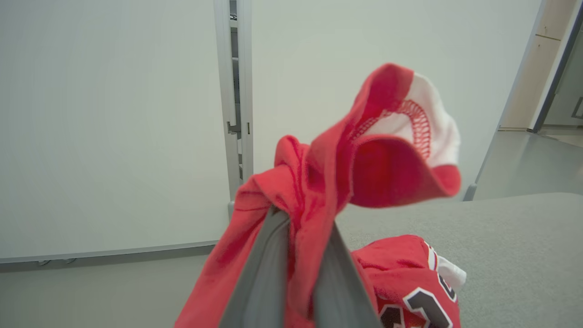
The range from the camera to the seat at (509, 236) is 15.8in.
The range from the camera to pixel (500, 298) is 11.4in.
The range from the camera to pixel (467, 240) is 15.5in.
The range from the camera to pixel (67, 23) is 19.0in.
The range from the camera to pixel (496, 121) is 34.0in.
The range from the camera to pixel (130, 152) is 24.8in.
